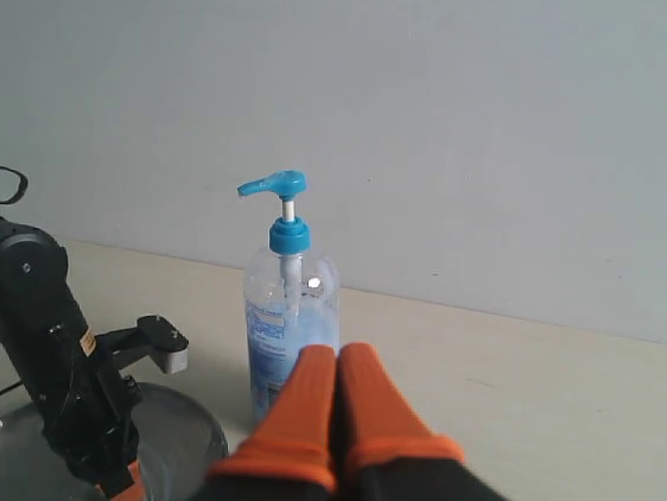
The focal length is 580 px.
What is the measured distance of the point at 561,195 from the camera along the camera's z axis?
667mm

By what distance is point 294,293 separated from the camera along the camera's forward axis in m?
0.510

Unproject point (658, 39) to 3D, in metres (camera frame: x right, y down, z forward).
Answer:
(0.312, -0.203, 0.562)

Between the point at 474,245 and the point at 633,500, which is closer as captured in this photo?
the point at 633,500

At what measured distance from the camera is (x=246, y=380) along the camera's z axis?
0.659 m

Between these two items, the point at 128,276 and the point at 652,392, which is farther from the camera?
the point at 128,276

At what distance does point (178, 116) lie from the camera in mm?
794

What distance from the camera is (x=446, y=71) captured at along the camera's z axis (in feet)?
2.112

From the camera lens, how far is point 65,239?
984mm

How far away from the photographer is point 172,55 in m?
0.751

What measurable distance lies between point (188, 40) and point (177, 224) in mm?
279

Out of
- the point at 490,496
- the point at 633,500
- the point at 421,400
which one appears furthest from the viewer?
the point at 421,400

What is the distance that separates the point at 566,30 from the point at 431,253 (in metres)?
0.305

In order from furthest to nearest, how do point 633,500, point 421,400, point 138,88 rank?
1. point 138,88
2. point 421,400
3. point 633,500

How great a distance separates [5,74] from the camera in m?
0.864

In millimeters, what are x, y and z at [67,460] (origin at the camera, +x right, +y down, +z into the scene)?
(-197, 155, 443)

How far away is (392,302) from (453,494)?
0.735 meters

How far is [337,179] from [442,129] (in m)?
0.152

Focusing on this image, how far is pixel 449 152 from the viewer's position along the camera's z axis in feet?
2.256

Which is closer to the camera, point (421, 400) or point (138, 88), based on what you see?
point (421, 400)

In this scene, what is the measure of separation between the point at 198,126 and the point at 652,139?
0.546m

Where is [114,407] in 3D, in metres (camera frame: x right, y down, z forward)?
(-0.162, 0.116, 0.440)

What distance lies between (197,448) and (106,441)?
13.7 cm
